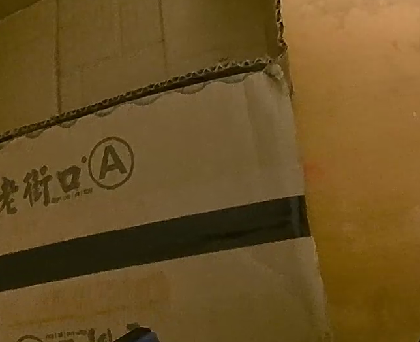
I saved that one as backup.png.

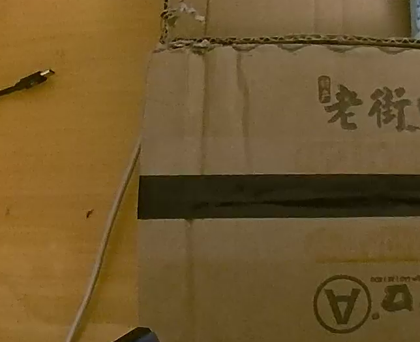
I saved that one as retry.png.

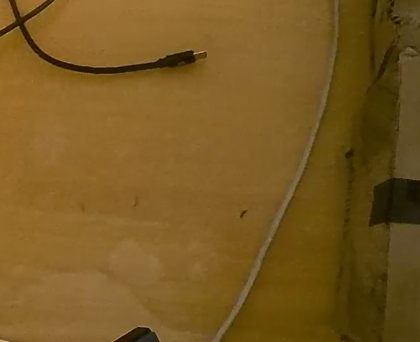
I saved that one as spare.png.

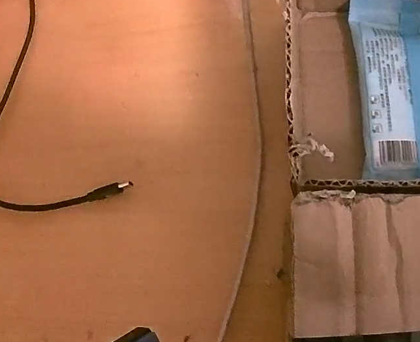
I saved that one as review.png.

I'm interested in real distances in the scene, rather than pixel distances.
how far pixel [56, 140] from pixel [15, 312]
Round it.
About 11 centimetres.
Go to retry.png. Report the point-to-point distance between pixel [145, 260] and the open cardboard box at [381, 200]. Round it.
About 10 centimetres.
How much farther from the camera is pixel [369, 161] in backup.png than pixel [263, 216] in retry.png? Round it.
8 centimetres.
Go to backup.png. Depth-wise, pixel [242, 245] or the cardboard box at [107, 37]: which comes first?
Pixel [242, 245].
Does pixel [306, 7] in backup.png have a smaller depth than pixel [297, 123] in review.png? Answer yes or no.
No.
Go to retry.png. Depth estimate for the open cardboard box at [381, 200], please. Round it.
About 18 centimetres.
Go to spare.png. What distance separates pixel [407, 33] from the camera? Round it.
About 20 centimetres.
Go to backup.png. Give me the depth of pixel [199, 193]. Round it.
About 20 centimetres.
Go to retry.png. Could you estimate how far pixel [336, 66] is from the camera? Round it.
About 19 centimetres.
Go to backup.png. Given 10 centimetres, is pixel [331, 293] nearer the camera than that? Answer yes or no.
No.
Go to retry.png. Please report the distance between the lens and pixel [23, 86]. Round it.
About 30 centimetres.
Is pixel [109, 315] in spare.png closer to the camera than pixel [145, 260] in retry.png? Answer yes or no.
No.
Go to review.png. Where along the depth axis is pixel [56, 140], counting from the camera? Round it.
About 30 centimetres.
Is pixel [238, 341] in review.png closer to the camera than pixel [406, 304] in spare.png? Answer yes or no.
No.
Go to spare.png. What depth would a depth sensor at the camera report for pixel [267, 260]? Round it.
About 26 centimetres.
